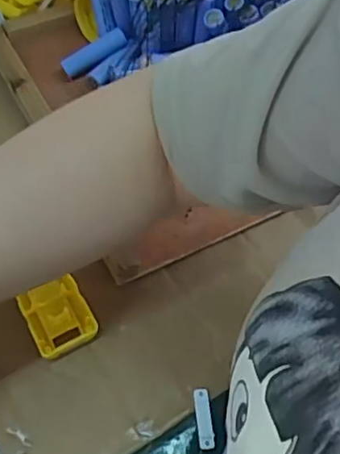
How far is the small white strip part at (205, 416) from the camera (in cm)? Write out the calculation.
Edges: (200, 388), (208, 450)
Physical size ≈ 4.1 cm
Size in pixels = sqrt((208 - 200)^2 + (450 - 388)^2) = 63 px
Focal length ≈ 600 px
Depth = focal length * physical size / size in pixels = 600 * 4.1 / 63 = 39.0 cm
